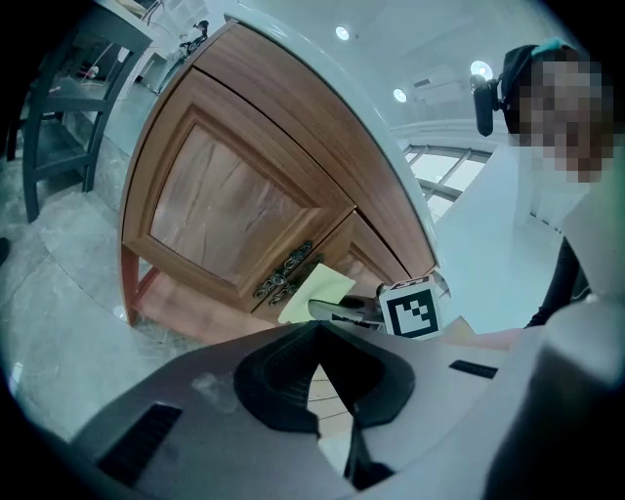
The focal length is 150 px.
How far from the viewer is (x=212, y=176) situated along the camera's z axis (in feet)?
0.476

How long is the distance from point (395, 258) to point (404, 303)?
137 millimetres

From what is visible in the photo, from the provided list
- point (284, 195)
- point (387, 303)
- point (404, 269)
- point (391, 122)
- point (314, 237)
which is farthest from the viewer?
point (391, 122)

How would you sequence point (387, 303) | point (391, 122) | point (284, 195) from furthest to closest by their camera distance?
point (391, 122), point (284, 195), point (387, 303)

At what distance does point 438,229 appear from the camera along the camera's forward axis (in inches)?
84.63

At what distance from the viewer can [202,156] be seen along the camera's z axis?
13.0 cm

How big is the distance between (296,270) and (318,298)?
0.205 feet

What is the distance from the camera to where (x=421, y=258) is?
27.9cm

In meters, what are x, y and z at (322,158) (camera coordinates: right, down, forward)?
(0.009, -0.103, 0.154)

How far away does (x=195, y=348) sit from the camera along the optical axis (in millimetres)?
383

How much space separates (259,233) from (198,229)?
0.088 m

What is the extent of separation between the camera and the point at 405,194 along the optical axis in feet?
0.636

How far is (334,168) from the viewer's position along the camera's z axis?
0.162m

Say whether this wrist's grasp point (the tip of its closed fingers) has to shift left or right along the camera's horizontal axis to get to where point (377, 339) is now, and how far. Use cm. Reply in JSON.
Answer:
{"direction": "right", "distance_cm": 2.7}

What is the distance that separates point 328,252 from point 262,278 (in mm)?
113

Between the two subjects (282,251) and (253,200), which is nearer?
(253,200)

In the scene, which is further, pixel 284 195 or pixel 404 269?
pixel 404 269

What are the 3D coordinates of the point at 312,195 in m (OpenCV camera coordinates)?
(-0.002, -0.065, 0.176)

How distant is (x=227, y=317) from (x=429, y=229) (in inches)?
24.97

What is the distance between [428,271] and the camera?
1.012 feet

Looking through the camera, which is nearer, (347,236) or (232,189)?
(232,189)

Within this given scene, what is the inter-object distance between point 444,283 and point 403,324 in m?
1.776

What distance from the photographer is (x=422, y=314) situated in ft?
0.442

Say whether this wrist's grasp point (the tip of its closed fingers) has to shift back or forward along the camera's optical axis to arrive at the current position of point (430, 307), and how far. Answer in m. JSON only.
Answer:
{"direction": "forward", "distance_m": 0.023}

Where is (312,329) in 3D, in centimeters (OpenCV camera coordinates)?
(-0.2, 5.6, 9.4)

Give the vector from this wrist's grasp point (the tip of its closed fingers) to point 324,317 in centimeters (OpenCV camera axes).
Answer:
(0.7, 5.5, 10.7)

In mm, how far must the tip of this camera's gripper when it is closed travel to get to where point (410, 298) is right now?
104
